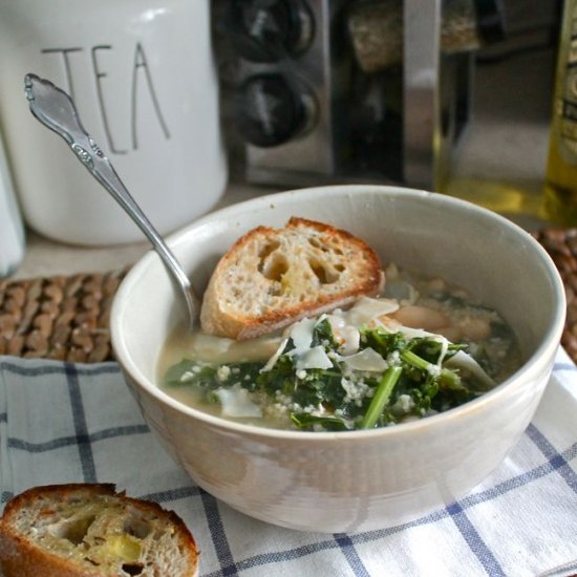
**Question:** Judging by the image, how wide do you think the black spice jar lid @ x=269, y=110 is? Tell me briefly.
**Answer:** Maybe 0.039 m.

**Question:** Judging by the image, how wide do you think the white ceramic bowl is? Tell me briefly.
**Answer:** Maybe 0.152 m.

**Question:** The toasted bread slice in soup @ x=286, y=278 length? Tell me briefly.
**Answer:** 0.073 m end to end.

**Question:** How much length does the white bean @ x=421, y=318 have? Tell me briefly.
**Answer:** It comes to about 0.024 m.

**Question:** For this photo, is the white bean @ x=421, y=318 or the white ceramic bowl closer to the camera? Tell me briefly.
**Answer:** Closer: the white ceramic bowl

